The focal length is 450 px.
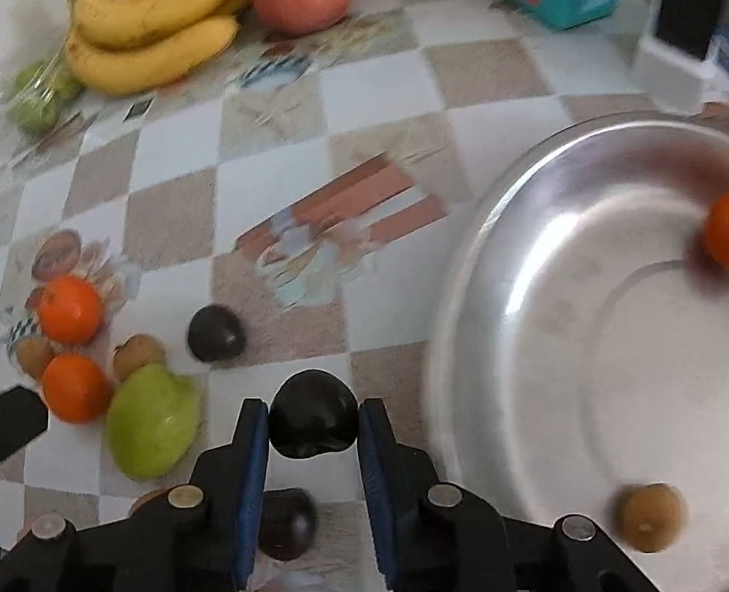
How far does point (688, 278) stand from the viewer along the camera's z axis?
0.541 ft

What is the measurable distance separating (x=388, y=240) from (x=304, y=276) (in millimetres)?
42

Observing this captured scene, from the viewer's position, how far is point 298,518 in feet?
0.467

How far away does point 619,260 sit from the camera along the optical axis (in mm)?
175

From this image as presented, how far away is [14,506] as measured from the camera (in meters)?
0.182

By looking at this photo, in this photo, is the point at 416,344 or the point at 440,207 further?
the point at 440,207

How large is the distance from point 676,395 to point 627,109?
0.155 meters

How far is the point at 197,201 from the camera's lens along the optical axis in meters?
0.237

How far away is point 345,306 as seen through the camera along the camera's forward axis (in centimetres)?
19.4

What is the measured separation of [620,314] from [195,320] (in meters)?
0.184

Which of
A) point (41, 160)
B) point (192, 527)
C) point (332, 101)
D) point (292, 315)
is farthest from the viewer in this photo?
point (41, 160)

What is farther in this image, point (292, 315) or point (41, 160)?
point (41, 160)

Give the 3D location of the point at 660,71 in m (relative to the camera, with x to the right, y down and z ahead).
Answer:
(0.176, -0.127, 0.193)

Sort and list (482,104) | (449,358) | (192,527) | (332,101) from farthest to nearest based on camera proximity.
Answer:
(332,101) > (482,104) > (449,358) > (192,527)

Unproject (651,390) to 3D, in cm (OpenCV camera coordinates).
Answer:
(11.8, 3.8, 15.3)

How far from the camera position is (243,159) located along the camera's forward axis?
24.1cm

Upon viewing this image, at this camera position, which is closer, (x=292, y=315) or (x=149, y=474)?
(x=149, y=474)

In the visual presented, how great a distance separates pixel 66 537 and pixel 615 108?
0.939ft

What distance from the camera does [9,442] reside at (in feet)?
0.315

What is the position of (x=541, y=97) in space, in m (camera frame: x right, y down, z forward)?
(0.101, -0.109, 0.218)

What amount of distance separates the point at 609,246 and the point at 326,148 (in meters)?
0.151

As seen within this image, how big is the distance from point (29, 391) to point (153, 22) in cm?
27.8

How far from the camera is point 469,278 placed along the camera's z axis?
15.5 centimetres
